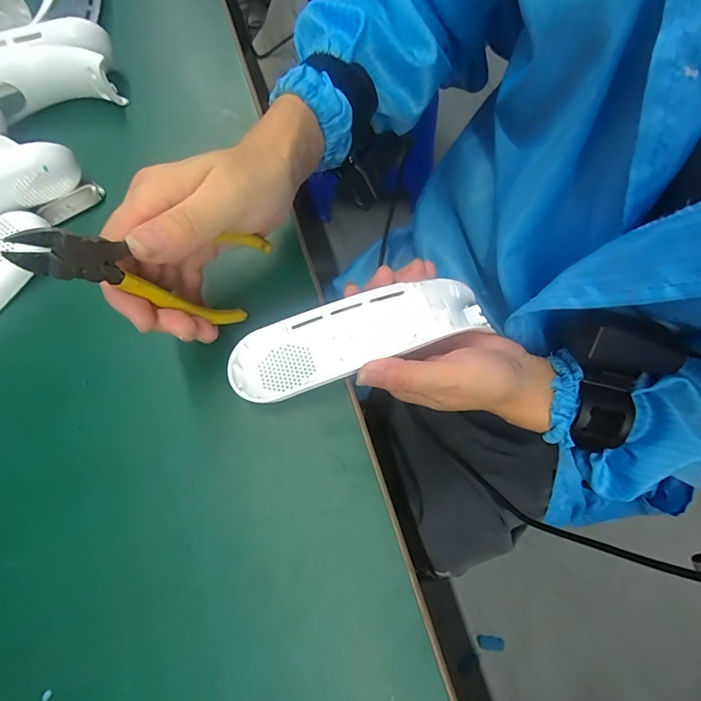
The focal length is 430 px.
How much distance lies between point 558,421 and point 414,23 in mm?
288

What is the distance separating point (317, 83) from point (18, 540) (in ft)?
1.11

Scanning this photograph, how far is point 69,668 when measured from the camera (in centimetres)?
23.9

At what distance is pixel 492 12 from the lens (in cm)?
29.5

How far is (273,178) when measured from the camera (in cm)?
23.5

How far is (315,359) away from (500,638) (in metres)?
0.92

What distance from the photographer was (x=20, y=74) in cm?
35.3

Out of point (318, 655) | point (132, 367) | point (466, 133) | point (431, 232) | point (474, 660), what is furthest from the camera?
point (474, 660)

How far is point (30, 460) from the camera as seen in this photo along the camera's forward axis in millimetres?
279

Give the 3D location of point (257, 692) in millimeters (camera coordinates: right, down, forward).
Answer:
(-51, 187, 233)

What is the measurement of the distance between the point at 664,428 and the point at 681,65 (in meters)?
0.20

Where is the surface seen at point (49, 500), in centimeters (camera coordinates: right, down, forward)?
(-19.1, 9.5, 27.1)

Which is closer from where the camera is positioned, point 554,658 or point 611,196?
point 611,196

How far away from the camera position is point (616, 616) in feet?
3.45

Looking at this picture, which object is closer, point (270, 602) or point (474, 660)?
point (270, 602)

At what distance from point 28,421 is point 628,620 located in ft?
4.36

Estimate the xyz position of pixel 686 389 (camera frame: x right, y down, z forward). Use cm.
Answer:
(22.0, 2.6, 28.0)

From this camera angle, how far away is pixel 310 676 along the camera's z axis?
0.23 m

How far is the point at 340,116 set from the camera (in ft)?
0.91

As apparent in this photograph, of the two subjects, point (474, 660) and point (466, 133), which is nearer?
point (466, 133)

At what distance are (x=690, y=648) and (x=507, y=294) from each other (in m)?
1.22

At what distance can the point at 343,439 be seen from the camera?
0.908ft

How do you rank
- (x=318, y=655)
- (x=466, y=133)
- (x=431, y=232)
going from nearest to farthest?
(x=318, y=655) < (x=466, y=133) < (x=431, y=232)
